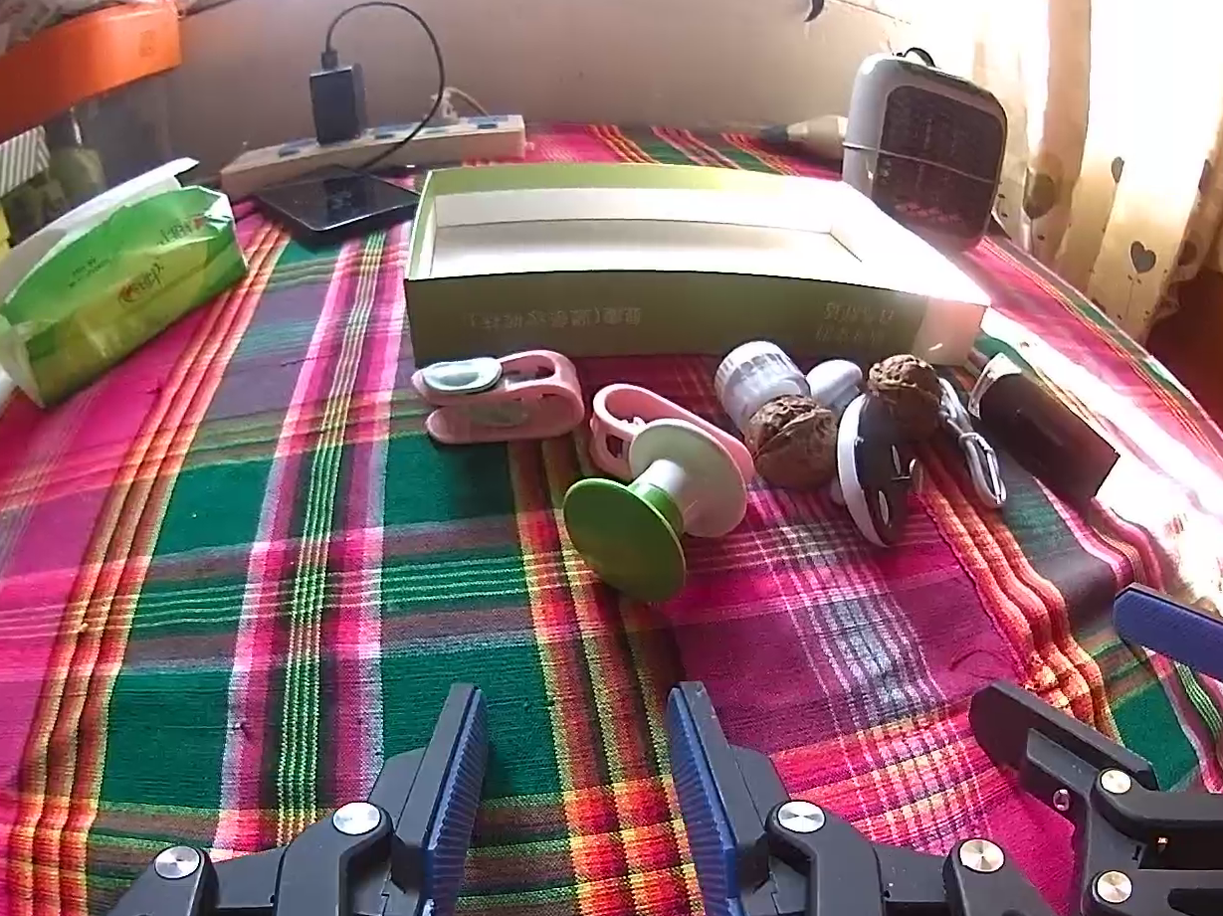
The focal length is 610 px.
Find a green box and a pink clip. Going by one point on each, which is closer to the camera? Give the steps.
Green box: pixel (617, 283), depth ≈ 19.2 cm
Pink clip: pixel (517, 396), depth ≈ 17.2 cm
Compare the depths: 17.2 < 19.2
Closer: pink clip
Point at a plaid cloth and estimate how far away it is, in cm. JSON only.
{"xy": [203, 589], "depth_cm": 14.6}
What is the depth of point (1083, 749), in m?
0.090
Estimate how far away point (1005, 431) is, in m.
0.196
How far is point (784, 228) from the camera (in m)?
0.320
